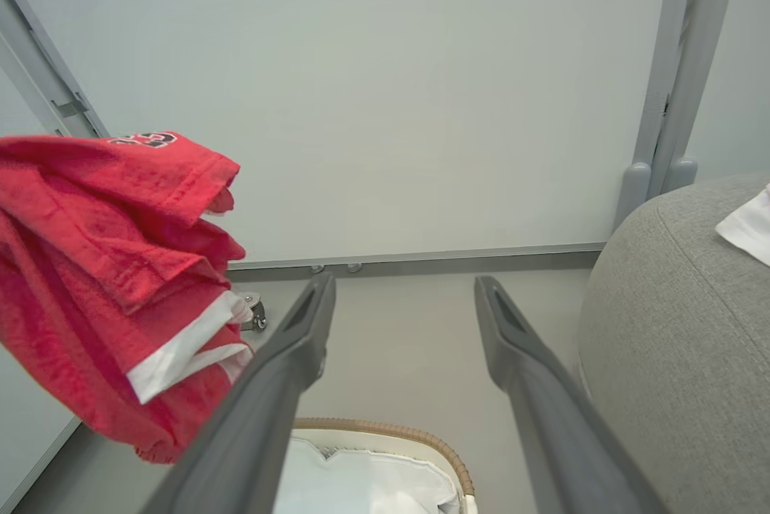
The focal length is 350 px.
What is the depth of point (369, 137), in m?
0.61
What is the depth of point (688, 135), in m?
0.52
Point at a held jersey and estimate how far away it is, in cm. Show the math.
Pixel: (85, 271)
Edges: (90, 139), (100, 433)
Apparent size = √((100 - 90)² + (433 - 139)²) = 294 px
True size ≈ 15.4 cm
Depth = focal length · true size / apparent size = 350 · 15.4 / 294 = 18.3 cm
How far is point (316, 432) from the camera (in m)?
0.43
